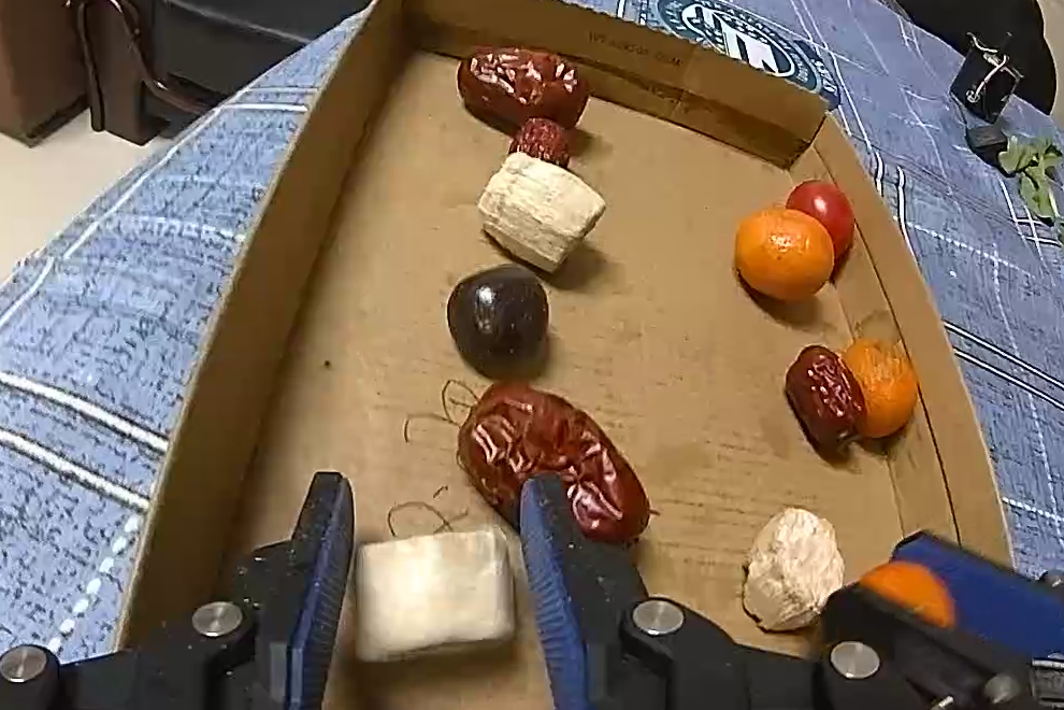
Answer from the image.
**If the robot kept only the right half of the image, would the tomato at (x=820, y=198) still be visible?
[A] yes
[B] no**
[A]

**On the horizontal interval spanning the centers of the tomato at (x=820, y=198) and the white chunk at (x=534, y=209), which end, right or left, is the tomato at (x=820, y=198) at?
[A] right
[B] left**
[A]

